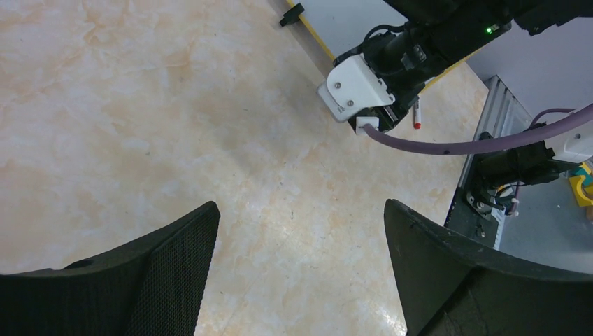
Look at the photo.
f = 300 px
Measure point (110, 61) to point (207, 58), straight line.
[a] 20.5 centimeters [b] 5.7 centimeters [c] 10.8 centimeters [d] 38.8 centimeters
[c] 10.8 centimeters
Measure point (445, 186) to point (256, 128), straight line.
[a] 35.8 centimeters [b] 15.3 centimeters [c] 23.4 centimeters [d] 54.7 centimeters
[a] 35.8 centimeters
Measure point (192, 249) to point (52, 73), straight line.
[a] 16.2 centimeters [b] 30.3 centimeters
[b] 30.3 centimeters
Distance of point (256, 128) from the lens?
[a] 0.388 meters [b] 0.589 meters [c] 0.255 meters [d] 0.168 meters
[a] 0.388 meters
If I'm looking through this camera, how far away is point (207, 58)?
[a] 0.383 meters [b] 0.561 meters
[a] 0.383 meters
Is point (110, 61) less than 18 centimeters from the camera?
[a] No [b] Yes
[a] No
